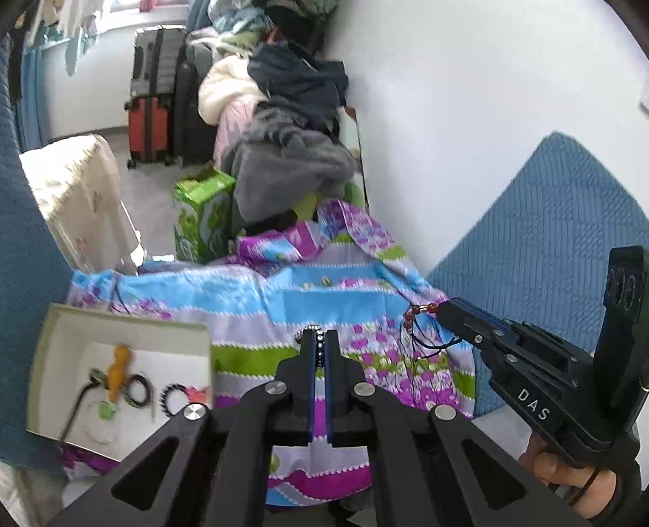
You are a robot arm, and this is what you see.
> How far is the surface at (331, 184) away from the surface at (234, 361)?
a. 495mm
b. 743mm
a
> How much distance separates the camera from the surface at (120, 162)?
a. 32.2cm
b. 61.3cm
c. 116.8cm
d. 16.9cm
c
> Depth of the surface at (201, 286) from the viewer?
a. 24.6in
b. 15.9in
b
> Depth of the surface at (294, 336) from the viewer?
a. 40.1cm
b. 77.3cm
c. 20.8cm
a
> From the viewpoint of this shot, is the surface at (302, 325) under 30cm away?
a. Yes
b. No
b
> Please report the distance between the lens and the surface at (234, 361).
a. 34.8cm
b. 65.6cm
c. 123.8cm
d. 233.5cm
a
